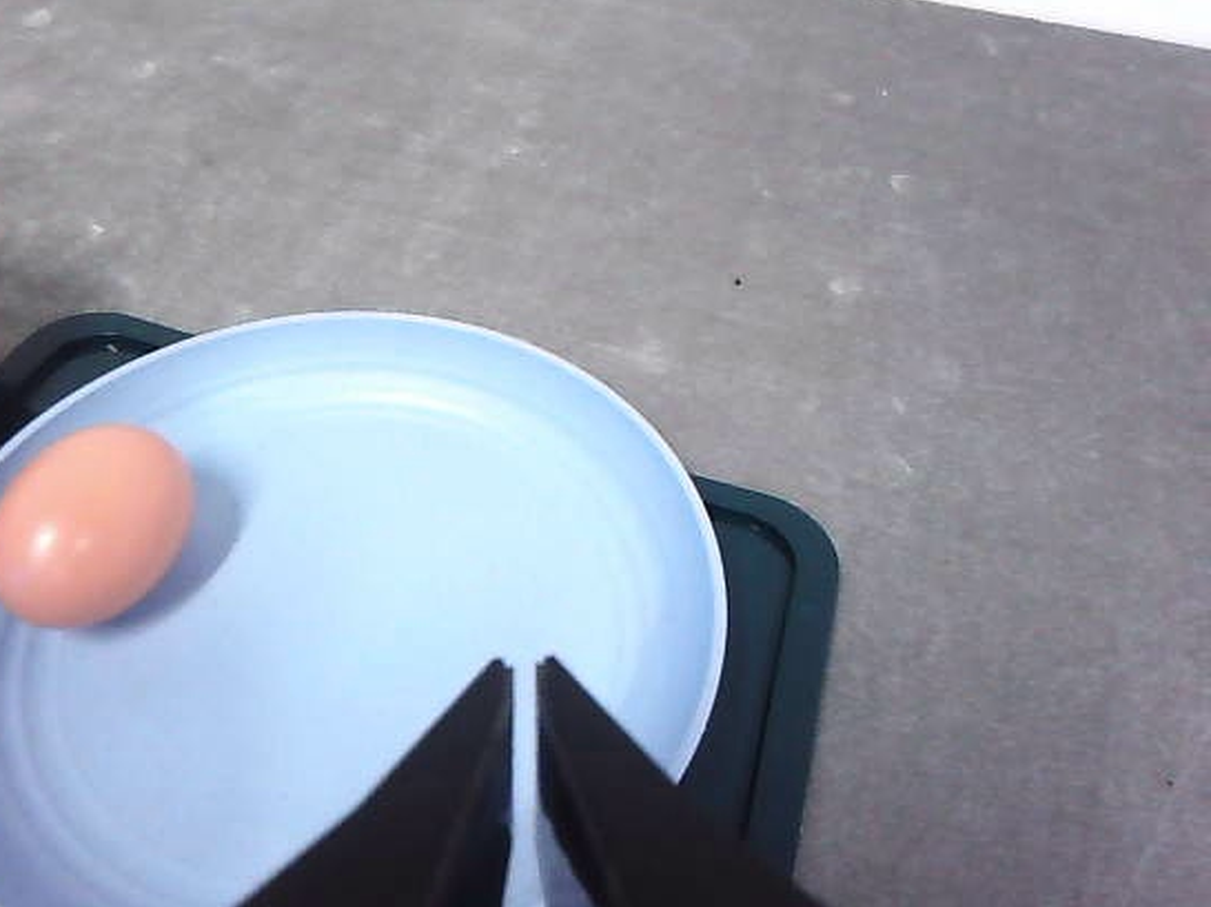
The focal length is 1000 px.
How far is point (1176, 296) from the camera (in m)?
0.392
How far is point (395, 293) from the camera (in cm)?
37.1
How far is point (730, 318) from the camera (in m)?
0.371
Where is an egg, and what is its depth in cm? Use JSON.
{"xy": [89, 526], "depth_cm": 24.0}
